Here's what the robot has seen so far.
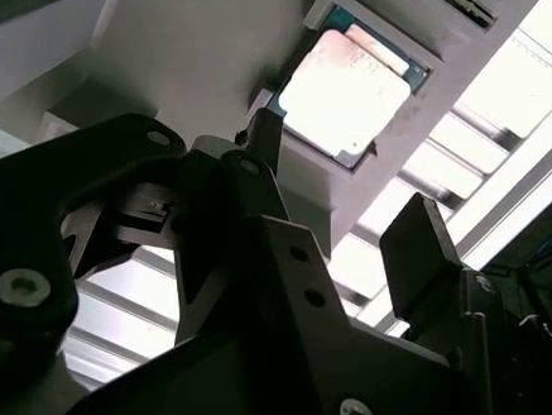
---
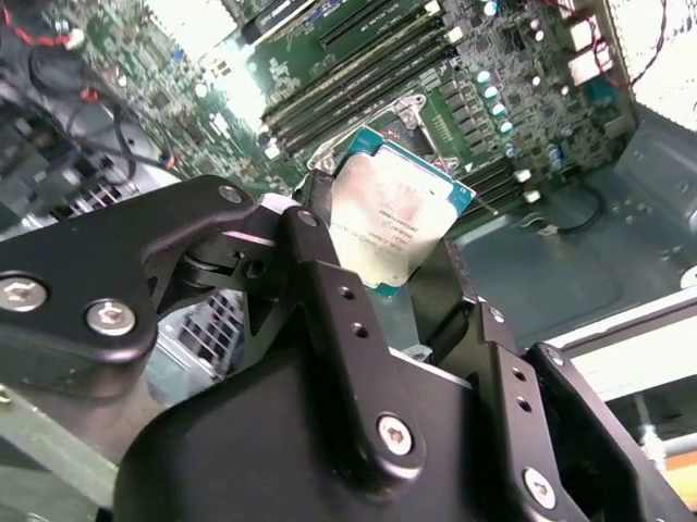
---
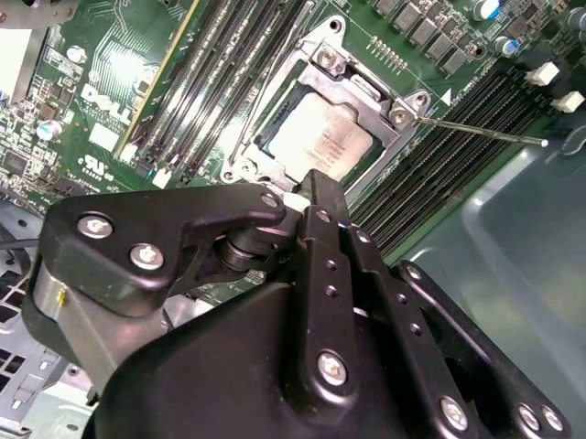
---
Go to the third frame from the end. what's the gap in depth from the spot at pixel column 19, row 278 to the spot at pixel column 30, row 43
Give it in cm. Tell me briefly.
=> Close to 8.5 cm.
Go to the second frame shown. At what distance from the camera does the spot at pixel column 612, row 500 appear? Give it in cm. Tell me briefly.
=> I'd say 8.3 cm.
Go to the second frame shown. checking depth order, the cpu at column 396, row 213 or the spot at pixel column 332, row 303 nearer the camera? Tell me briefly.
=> The spot at pixel column 332, row 303 is closer.
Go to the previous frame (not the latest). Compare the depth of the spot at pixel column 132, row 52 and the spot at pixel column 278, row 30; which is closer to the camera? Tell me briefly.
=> The spot at pixel column 278, row 30 is the nearer one.
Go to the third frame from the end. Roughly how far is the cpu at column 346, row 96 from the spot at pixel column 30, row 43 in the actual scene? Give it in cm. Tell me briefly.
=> Roughly 11.2 cm in a straight line.
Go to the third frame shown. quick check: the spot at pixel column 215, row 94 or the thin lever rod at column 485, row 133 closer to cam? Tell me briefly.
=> Going with the thin lever rod at column 485, row 133.
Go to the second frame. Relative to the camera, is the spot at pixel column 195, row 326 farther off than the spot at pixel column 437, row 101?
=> yes
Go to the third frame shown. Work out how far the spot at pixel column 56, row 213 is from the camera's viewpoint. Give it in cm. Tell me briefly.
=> Depth: 6.9 cm.
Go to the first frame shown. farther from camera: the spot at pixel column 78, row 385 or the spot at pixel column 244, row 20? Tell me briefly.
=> Farther: the spot at pixel column 244, row 20
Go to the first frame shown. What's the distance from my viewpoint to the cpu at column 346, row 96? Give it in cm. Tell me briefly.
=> Its depth is about 20.0 cm.
